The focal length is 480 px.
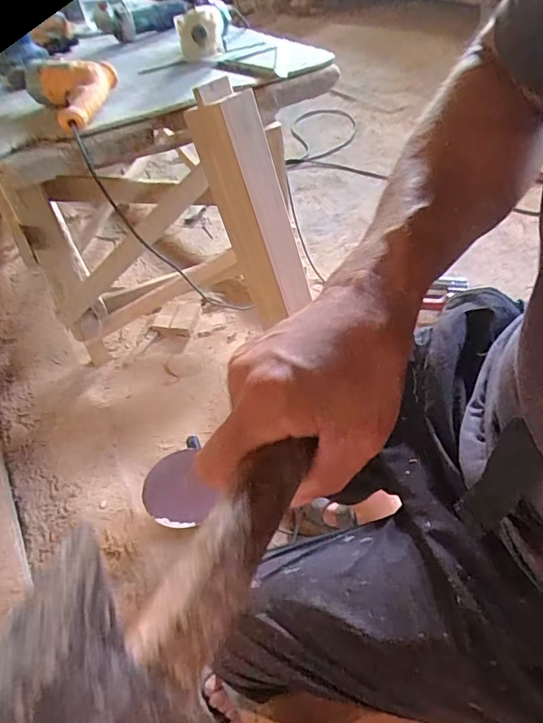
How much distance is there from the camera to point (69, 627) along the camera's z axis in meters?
0.13

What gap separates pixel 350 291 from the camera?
245mm

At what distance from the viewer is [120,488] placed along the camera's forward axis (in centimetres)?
111.3

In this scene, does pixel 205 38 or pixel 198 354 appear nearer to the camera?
pixel 205 38

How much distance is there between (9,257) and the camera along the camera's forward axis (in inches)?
70.69

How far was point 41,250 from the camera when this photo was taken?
107.4cm

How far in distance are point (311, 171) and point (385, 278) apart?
1.95m

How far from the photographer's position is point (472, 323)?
1.629 feet

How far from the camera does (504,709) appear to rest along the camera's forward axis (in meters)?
0.31

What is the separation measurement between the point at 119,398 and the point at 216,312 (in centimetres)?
40.5

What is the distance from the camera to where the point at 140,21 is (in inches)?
50.77

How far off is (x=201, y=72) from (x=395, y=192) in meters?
0.84

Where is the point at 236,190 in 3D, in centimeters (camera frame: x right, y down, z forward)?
(-7.5, -36.4, 101.9)

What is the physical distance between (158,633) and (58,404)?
129.2cm

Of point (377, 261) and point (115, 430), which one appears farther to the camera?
point (115, 430)

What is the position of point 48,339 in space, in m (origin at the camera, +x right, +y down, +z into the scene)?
(-0.704, -0.071, 1.511)

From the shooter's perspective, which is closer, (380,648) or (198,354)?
(380,648)

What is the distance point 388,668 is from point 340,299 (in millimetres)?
278

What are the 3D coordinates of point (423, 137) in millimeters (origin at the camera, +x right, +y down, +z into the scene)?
(98, -145, 309)

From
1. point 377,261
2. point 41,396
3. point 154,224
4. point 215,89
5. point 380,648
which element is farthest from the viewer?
point 41,396

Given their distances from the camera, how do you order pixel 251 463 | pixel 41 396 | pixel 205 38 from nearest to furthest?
pixel 251 463
pixel 205 38
pixel 41 396

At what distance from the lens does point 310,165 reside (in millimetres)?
2083

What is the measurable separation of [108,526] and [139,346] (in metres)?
0.58
